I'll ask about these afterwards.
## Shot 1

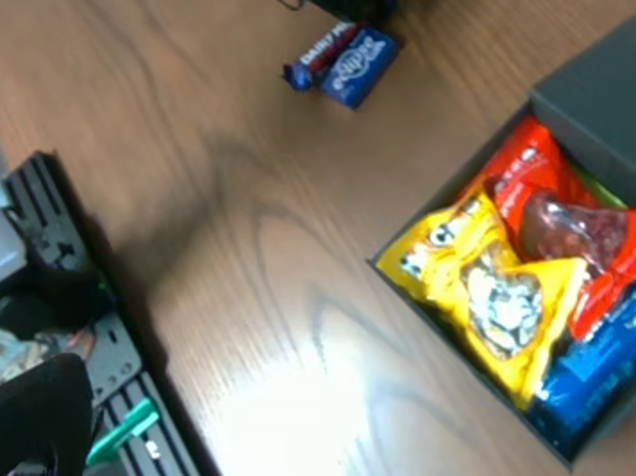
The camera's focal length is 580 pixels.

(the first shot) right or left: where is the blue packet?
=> right
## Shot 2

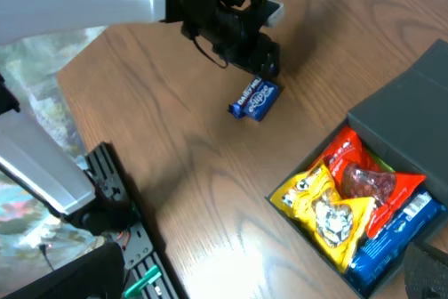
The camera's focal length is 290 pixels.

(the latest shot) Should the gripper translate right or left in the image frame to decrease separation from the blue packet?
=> right
